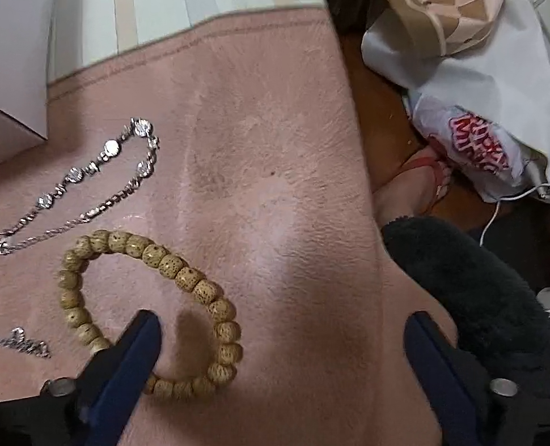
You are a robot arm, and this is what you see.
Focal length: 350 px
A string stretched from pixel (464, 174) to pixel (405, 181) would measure 17.1 centimetres.
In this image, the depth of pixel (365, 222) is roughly 14.5 centimetres.
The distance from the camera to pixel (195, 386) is 13.1 centimetres.
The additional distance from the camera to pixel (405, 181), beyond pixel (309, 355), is 38.0 centimetres.
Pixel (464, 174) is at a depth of 58.6 centimetres.
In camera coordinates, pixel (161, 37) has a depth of 15.0 centimetres.
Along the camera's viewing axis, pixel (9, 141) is 12.9 centimetres out.
